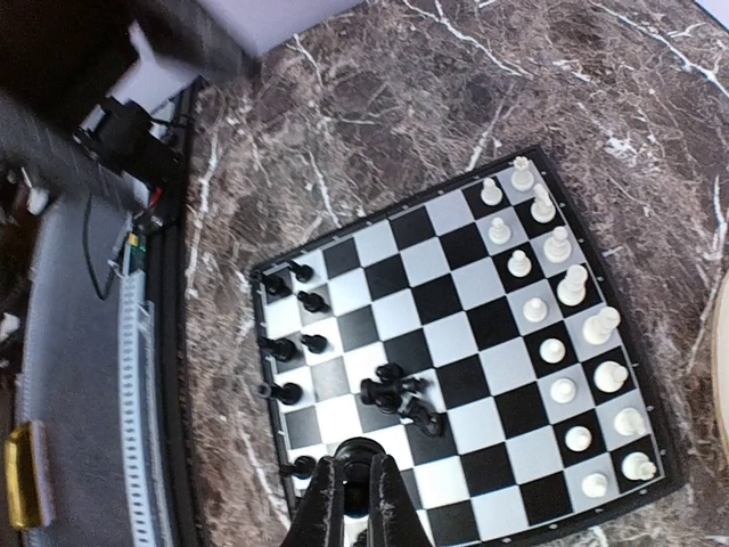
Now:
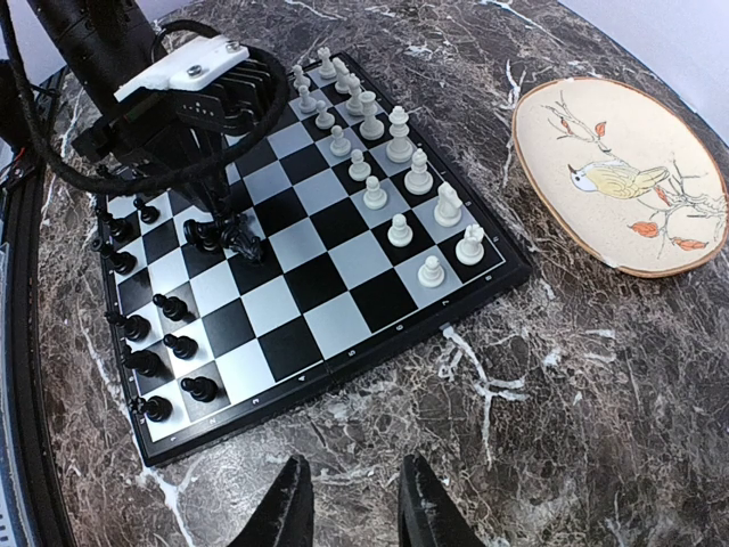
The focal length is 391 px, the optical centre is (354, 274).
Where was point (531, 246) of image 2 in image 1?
[691, 448]
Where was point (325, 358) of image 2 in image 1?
[482, 540]
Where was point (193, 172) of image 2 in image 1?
moved
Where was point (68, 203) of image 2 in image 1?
[217, 278]
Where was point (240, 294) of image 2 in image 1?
[414, 465]
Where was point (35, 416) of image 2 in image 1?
[191, 493]
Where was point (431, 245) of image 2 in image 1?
[603, 452]
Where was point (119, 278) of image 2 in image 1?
[283, 407]
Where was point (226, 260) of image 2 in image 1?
[401, 425]
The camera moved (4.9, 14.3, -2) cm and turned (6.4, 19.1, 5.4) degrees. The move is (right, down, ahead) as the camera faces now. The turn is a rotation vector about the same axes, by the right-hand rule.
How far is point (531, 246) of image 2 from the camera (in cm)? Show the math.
In image 1: (691, 448)
Lens distortion: too large to triangulate
Estimated depth: about 25.4 cm
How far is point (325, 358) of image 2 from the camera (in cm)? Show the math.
In image 1: (482, 540)
Lens distortion: too large to triangulate
Estimated depth: about 22.6 cm
